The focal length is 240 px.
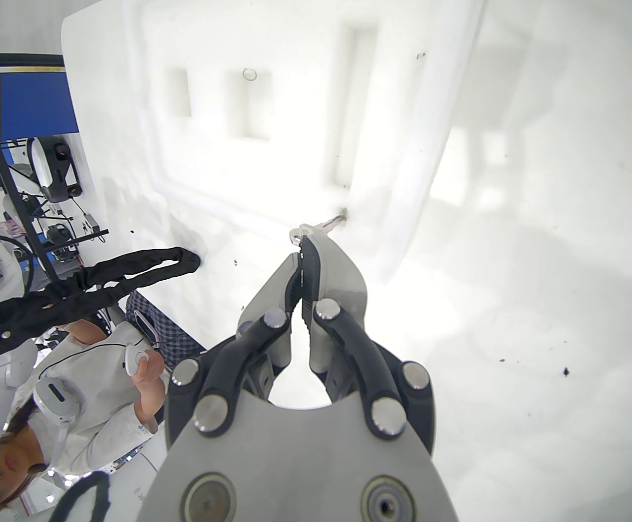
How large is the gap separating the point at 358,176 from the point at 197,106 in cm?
16.7

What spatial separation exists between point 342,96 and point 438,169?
0.08 m

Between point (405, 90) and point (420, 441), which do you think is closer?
point (420, 441)

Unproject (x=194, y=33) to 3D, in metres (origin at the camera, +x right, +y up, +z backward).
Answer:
(-0.090, 0.175, -0.178)

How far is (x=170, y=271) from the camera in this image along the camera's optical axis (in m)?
0.34

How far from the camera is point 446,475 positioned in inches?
10.53

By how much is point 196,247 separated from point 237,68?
267mm

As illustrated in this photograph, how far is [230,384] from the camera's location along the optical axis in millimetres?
64

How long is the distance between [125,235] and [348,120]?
581mm

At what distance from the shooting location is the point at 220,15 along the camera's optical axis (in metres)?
0.16

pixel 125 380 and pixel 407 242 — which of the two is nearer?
pixel 407 242

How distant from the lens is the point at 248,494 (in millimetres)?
44

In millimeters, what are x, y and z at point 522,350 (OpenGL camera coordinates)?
(168, -77, -168)

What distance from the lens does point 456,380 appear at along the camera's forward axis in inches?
8.28

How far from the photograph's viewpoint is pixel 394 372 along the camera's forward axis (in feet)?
0.23

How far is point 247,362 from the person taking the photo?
0.235 ft

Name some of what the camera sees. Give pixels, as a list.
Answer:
- small silver key [324, 226]
- small metal ring [249, 74]

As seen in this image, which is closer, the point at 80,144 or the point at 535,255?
the point at 535,255
